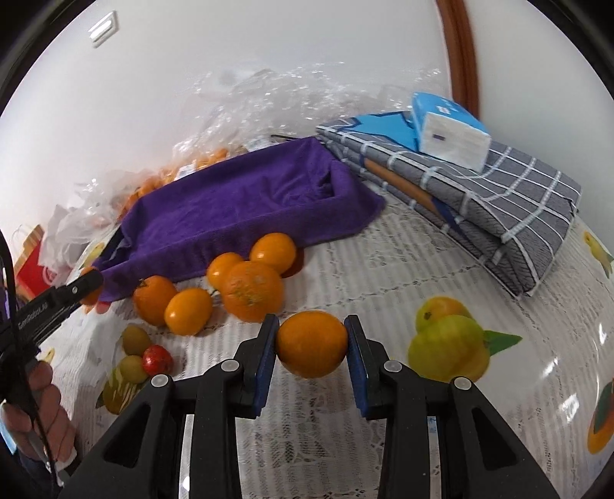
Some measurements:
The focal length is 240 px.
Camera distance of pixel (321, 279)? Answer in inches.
The distance between the lens and pixel (321, 279) is 6.8 inches.
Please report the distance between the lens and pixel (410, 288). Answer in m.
The camera sees pixel (410, 288) at a depth of 0.150 metres.
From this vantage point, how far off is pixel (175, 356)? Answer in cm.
Pixel (175, 356) is at a depth of 14.6 centimetres.
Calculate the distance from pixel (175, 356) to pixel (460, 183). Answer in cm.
Pixel (175, 356) and pixel (460, 183) are 25.5 centimetres apart.
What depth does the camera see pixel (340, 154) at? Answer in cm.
Measured from the camera, pixel (340, 154) is 28.4 centimetres away.
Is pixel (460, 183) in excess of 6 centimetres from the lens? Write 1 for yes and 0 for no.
1
